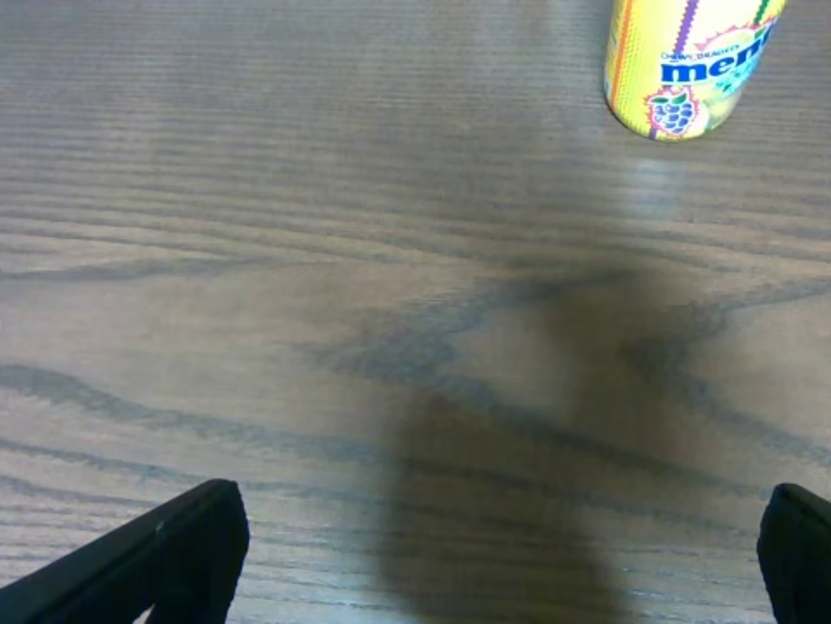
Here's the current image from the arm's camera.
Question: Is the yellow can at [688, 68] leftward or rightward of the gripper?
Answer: Hmm, right.

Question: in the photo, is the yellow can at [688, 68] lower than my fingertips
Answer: No.

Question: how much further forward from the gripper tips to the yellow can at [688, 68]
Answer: Approx. 14.3 cm.

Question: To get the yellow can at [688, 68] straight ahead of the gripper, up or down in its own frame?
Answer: You'd move up.

